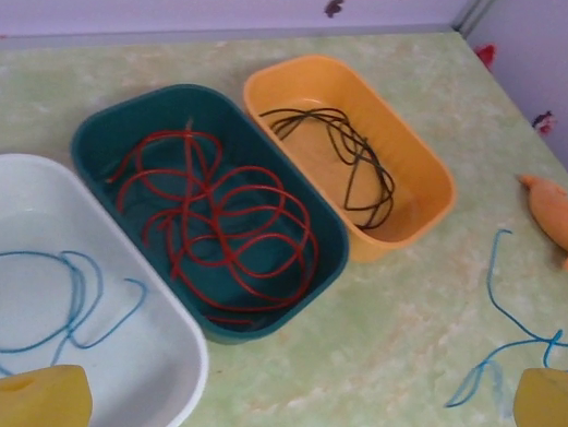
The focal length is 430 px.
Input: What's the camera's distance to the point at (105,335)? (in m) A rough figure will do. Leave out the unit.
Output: 0.34
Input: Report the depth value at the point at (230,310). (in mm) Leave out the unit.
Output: 386
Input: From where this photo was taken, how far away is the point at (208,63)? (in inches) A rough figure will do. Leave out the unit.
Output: 22
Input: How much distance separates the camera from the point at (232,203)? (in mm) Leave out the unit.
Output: 445
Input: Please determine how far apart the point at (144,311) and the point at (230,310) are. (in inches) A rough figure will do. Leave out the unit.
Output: 3
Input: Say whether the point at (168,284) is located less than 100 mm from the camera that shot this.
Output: no
